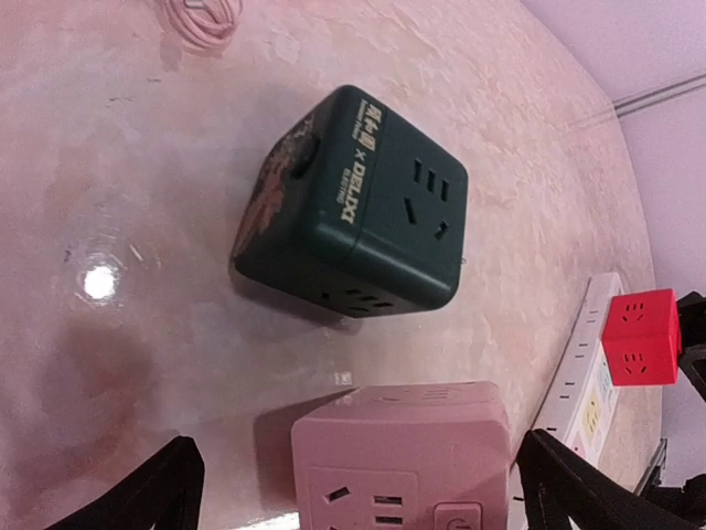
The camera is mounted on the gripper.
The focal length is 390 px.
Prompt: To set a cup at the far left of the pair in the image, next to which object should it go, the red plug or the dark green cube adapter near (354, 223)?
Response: The dark green cube adapter

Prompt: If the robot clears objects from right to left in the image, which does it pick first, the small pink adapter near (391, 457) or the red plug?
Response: The red plug

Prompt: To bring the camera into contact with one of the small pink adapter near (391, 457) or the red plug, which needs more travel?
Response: The red plug

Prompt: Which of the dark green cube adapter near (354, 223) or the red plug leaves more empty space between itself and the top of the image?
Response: The red plug

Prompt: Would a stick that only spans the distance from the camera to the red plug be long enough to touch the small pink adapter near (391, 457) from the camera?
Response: Yes

